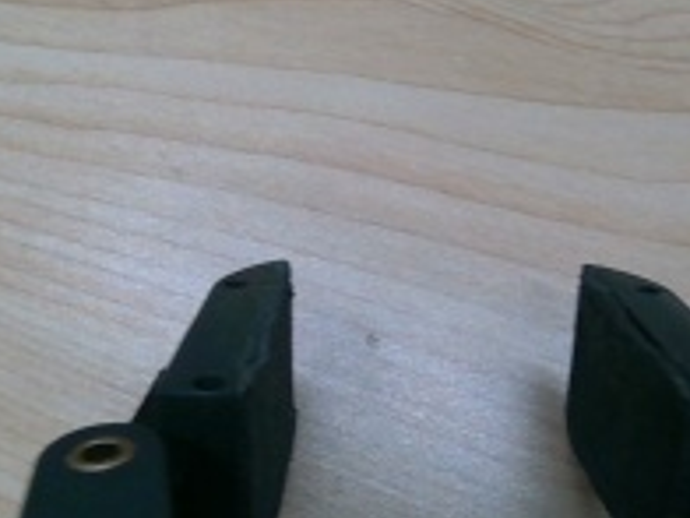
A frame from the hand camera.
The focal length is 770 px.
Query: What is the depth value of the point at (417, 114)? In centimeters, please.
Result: 14.0
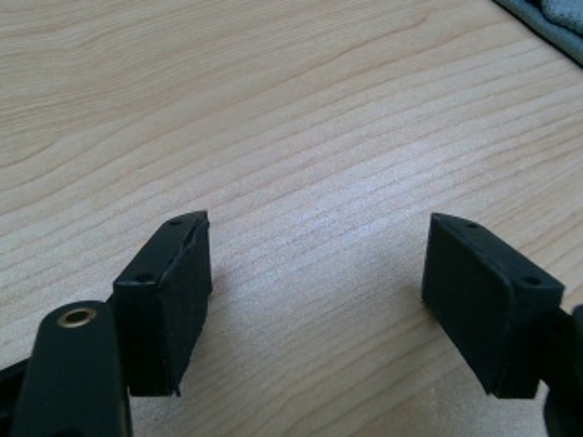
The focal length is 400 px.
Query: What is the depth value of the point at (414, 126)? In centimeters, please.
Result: 14.0
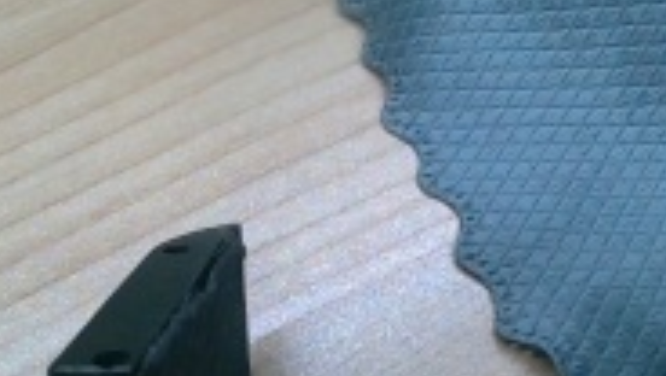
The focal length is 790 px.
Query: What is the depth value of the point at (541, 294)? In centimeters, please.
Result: 11.0
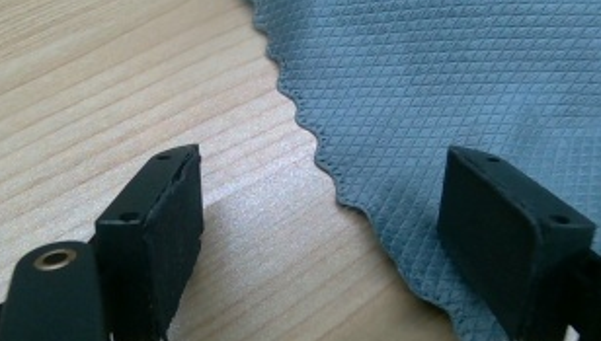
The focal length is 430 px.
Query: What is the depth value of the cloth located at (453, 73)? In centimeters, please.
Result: 11.1
